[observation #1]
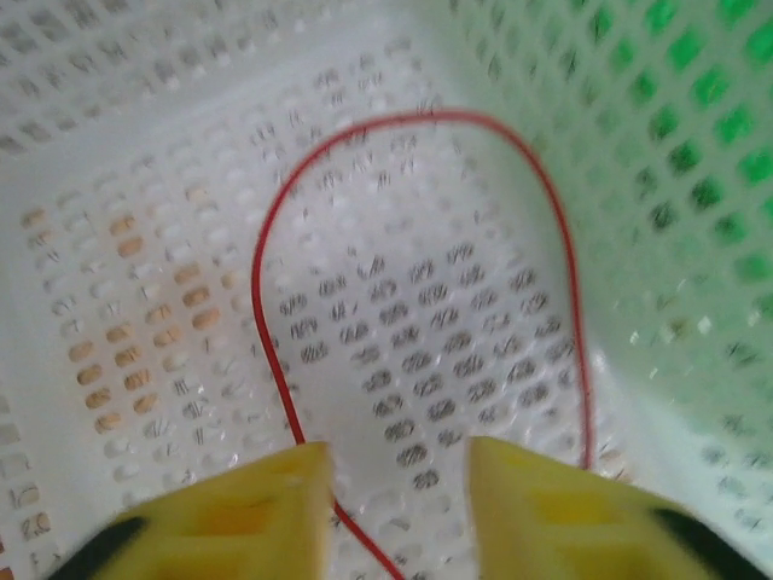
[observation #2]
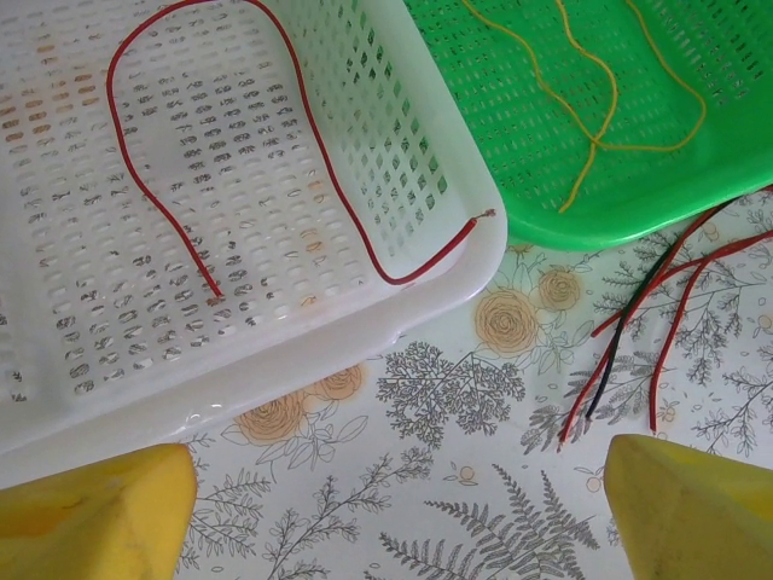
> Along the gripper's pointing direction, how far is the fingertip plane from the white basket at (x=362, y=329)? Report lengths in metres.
Approx. 0.077 m
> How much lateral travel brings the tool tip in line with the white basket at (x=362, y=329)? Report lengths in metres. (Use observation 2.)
0.012 m left
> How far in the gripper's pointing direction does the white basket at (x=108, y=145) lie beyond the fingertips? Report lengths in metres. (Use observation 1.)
Approx. 0.116 m
